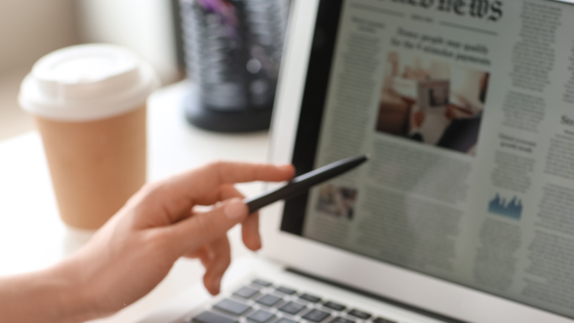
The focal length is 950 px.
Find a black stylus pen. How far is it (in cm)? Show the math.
Pixel: (305, 182)
Edges: (247, 208), (367, 154)
Size in the image = √((367 - 247)² + (208 - 154)²) = 132 px
True size ≈ 7.1 cm
Distance = focal length × true size / size in the image = 950 × 7.1 / 132 = 51.1 cm
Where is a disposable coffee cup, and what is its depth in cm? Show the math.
Pixel: (91, 126)
Edges: (87, 44), (96, 228)
Size in the image = √((96 - 87)² + (228 - 44)²) = 184 px
True size ≈ 11.5 cm
Distance = focal length × true size / size in the image = 950 × 11.5 / 184 = 59.4 cm
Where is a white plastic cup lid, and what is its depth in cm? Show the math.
Pixel: (88, 83)
Edges: (21, 92), (156, 75)
Size in the image = √((156 - 21)² + (92 - 75)²) = 136 px
True size ≈ 8.4 cm
Distance = focal length × true size / size in the image = 950 × 8.4 / 136 = 58.7 cm
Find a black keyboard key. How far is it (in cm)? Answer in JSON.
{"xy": [215, 321], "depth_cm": 50.3}
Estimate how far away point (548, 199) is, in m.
0.483
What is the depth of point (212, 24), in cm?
71.0
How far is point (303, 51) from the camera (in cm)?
54.0
